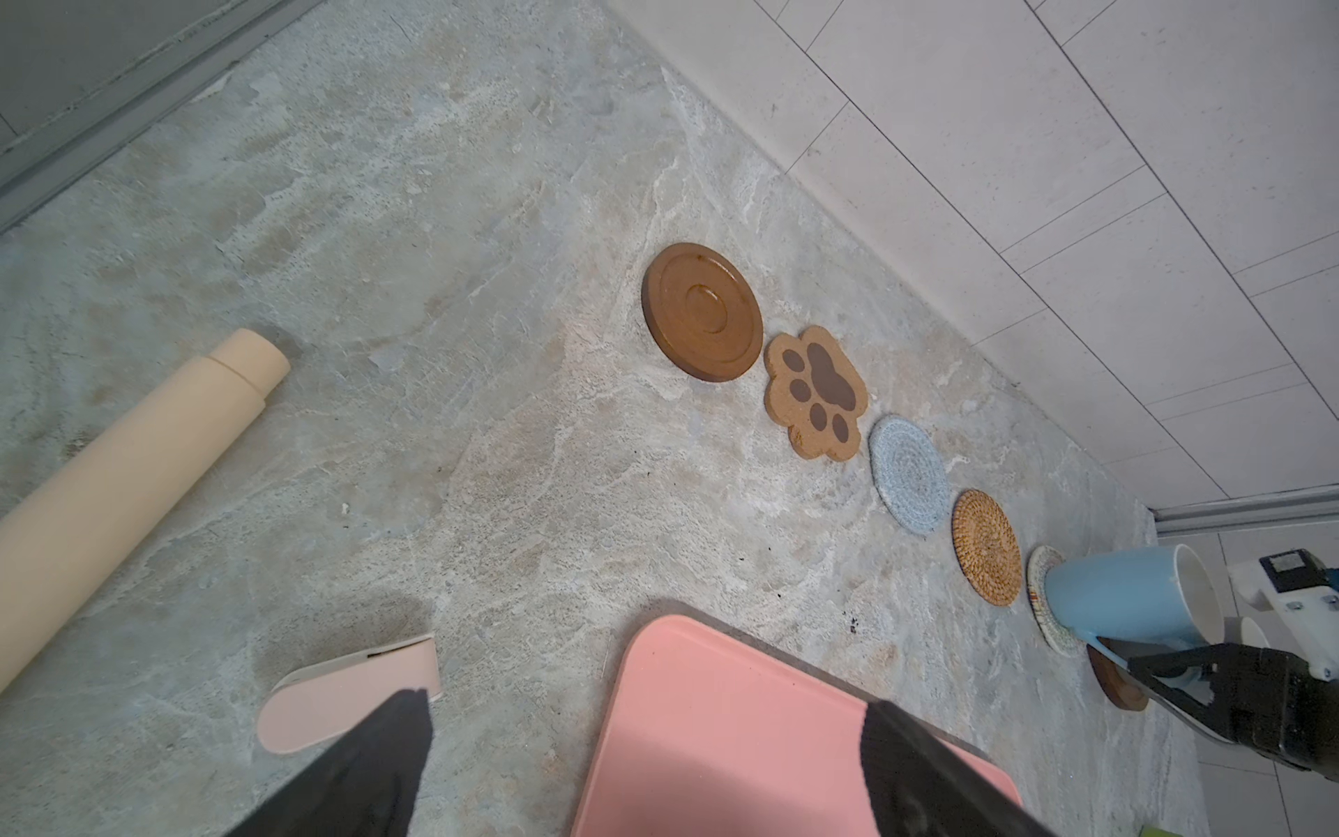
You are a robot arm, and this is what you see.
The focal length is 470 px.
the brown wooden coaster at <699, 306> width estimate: 10.9 cm
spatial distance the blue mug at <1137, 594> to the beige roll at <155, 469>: 70.1 cm
